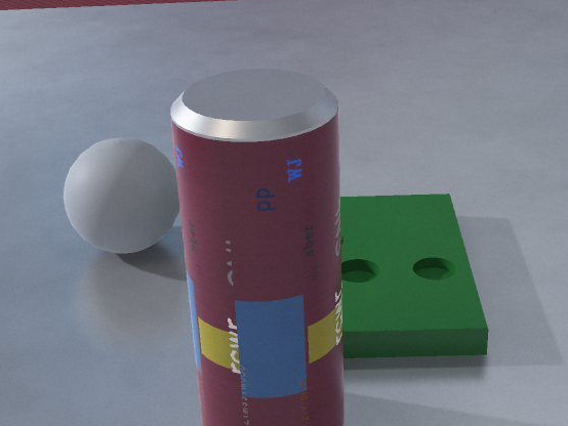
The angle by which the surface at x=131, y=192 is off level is 63°.
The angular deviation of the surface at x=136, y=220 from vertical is 0°.
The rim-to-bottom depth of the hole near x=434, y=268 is 0.5 cm.
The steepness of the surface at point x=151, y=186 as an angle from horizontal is 63°.
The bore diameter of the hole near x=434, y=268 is 1.9 cm.
